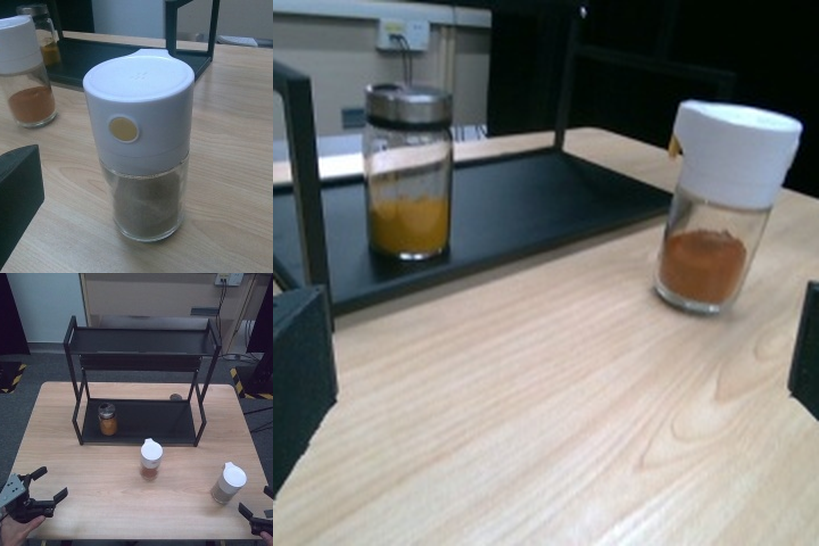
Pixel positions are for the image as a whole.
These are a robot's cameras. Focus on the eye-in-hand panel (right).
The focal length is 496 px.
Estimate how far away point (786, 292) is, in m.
0.435
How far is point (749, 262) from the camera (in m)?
0.368
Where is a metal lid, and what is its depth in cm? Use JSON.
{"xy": [407, 105], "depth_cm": 33.5}
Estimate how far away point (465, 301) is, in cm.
36.8
